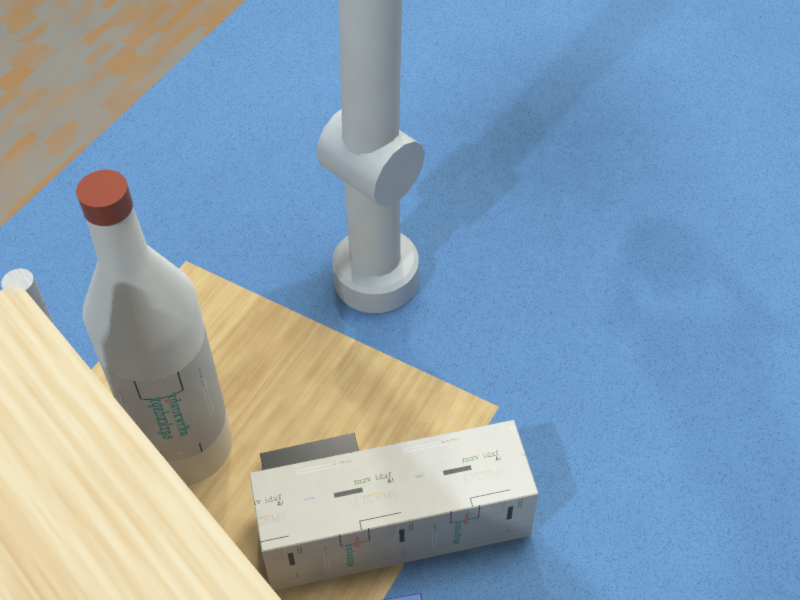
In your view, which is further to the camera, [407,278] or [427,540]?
[407,278]

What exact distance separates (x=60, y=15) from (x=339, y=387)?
183.1 centimetres

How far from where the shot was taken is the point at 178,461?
85.7cm

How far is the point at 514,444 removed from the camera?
2.716ft

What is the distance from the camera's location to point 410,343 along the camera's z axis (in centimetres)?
96.7

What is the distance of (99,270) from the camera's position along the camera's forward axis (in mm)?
719

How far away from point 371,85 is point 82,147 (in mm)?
1575

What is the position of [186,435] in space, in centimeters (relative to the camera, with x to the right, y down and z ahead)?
(-15.7, 9.9, 83.3)

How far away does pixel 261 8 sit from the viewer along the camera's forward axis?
1.24 meters

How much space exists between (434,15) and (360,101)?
1.481 feet

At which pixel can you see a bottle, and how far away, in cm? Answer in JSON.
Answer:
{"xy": [151, 336], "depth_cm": 73.7}

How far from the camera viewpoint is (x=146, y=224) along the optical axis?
1.05m

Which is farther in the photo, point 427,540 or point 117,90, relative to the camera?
point 117,90

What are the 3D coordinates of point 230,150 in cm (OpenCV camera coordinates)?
(-16.5, -14.6, 110.7)

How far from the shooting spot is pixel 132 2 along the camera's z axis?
2.51 metres

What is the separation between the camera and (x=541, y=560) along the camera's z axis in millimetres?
847

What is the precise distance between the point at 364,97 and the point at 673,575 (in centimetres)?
41.6

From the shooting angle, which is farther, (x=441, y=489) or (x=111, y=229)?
(x=441, y=489)
